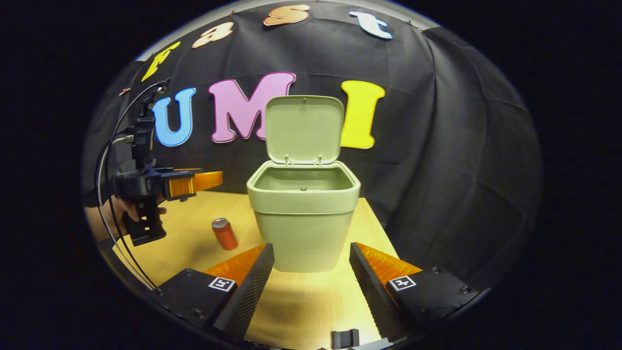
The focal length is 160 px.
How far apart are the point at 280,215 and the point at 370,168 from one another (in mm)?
517

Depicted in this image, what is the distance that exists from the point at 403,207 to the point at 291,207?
0.675 metres

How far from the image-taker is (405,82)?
0.408m

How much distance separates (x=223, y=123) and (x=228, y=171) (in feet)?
0.875

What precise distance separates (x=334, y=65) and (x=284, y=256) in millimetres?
690

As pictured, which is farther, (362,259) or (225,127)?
(225,127)

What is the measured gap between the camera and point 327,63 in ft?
1.316

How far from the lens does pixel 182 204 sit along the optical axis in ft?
2.061

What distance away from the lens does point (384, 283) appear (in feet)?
0.222

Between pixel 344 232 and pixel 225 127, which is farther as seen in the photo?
pixel 225 127

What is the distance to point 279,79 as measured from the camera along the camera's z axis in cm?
43.6

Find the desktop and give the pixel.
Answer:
[311, 301]

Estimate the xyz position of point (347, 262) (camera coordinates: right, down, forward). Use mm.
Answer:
(108, 279, 399)

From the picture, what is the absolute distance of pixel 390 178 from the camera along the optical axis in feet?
2.206

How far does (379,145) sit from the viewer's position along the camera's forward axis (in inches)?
22.74

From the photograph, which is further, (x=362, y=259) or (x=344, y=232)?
(x=344, y=232)

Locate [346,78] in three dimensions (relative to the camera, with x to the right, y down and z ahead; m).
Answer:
(0.126, -0.408, 0.431)

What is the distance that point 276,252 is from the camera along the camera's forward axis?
0.319 m

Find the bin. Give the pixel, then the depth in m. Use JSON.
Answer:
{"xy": [303, 229], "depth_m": 0.279}
